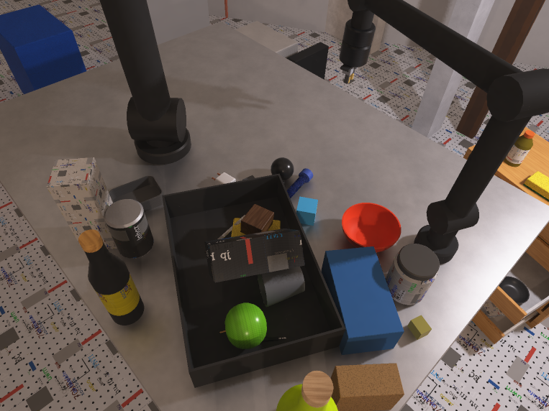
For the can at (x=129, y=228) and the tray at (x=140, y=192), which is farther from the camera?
The tray.
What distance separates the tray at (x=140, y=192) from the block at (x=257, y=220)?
0.319 metres.
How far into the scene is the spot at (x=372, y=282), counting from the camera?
0.734 metres.
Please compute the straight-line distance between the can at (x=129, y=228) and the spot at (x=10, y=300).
1.151 metres.
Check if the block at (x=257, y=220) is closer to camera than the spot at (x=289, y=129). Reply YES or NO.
YES.
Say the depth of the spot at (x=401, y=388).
0.605 metres.
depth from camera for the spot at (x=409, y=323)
0.751 metres.
